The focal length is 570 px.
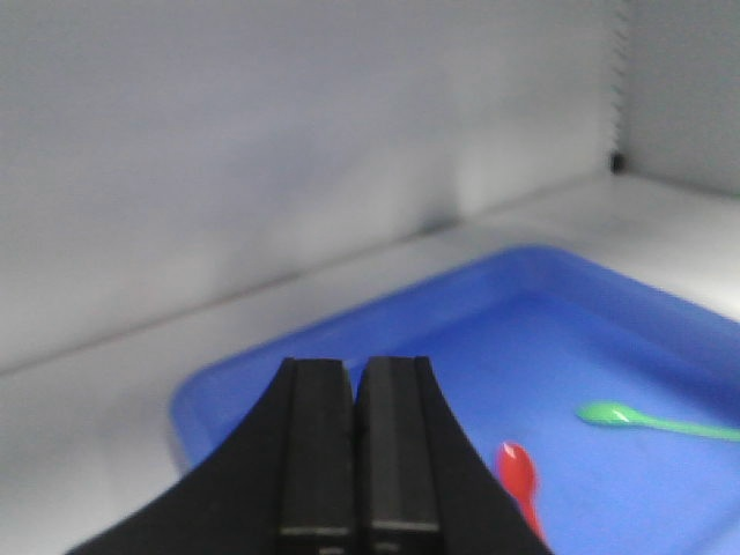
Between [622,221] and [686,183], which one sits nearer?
[622,221]

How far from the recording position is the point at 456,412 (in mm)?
346

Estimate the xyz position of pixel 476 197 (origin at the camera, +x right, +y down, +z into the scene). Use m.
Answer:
(0.132, -0.061, 0.625)

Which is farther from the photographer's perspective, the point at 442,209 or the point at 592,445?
the point at 442,209

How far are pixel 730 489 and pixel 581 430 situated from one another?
7.3cm

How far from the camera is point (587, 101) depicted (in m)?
0.661

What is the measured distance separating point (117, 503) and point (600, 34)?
641 millimetres

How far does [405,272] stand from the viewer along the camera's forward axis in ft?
1.723

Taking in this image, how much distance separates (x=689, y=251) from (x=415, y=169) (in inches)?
10.21

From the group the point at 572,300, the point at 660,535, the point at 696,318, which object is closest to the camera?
the point at 660,535

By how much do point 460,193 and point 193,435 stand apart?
1.307 feet

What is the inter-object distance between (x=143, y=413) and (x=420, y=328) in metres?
0.199

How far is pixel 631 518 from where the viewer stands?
0.884 ft

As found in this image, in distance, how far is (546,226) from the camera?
1.923 feet

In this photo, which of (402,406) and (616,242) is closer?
(402,406)

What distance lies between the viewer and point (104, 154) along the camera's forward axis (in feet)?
1.416

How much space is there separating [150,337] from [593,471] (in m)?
0.341

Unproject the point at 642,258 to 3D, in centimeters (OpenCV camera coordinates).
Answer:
(25.2, 0.5, 50.6)

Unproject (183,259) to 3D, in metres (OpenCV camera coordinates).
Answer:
(-0.148, 0.006, 0.485)

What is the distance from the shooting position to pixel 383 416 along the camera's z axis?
9.5 cm

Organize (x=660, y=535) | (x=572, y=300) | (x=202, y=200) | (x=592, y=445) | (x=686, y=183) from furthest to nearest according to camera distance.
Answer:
1. (x=686, y=183)
2. (x=202, y=200)
3. (x=572, y=300)
4. (x=592, y=445)
5. (x=660, y=535)

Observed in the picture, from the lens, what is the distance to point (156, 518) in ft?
0.222

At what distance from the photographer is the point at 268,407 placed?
96mm
